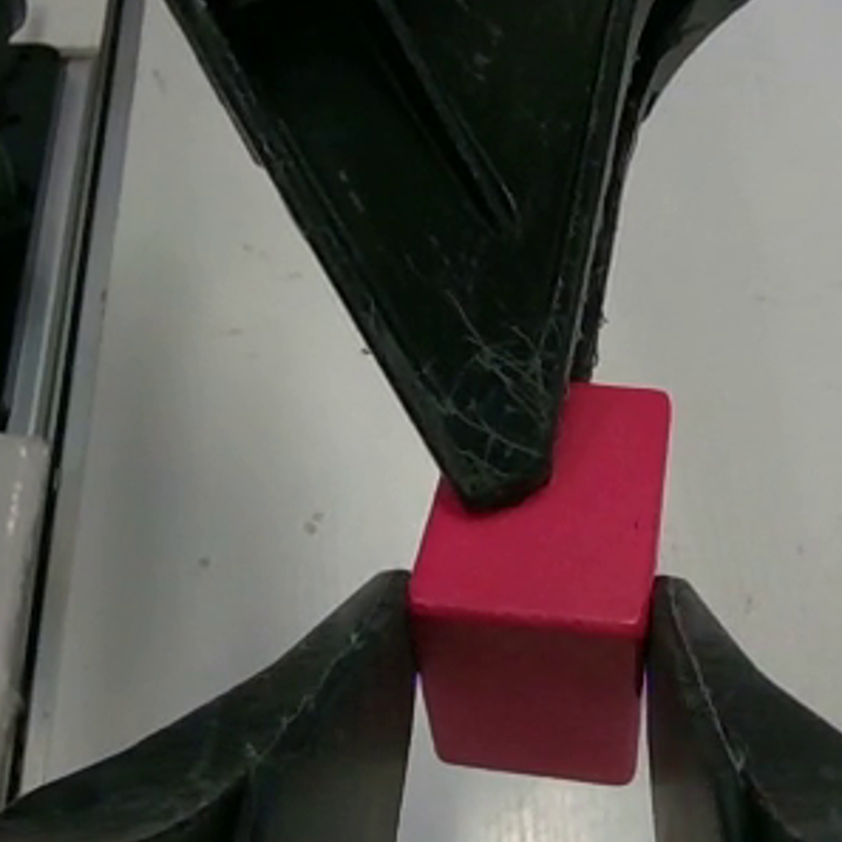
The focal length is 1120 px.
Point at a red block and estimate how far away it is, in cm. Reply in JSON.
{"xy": [542, 582], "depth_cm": 13.8}
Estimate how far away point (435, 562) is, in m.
0.140
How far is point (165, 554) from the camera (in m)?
0.389
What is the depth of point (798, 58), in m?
0.562
